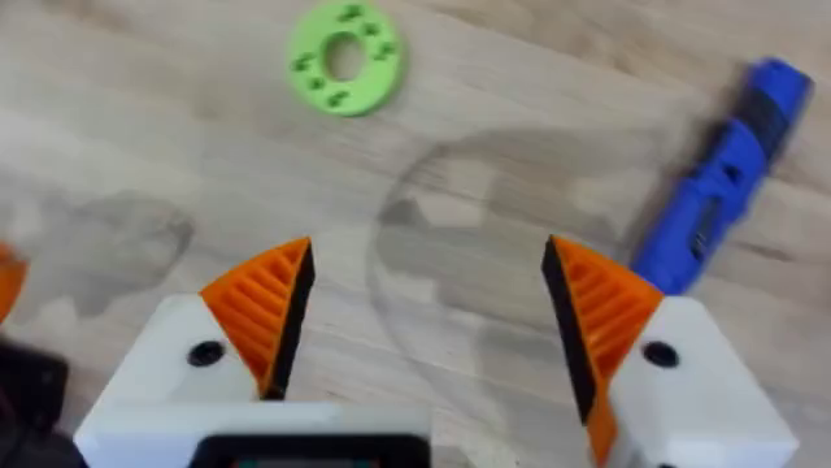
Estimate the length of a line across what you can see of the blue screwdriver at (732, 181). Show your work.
Actual span ≈ 4.5 cm
Opposite edges: (698, 160), (751, 194)
Span in pixels = √((751 − 698)² + (194 − 160)²) = 63 px
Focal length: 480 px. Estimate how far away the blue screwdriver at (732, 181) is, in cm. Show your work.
Distance = focal length × actual span ÷ span in pixels = 480 × 4.5 ÷ 63 = 34.3 cm
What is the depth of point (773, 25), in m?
0.370
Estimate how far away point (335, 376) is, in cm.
42.7
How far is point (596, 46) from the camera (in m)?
0.379
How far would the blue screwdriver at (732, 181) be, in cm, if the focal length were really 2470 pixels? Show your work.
Distance = focal length × actual span ÷ span in pixels = 2470 × 4.5 ÷ 63 = 176.4 cm
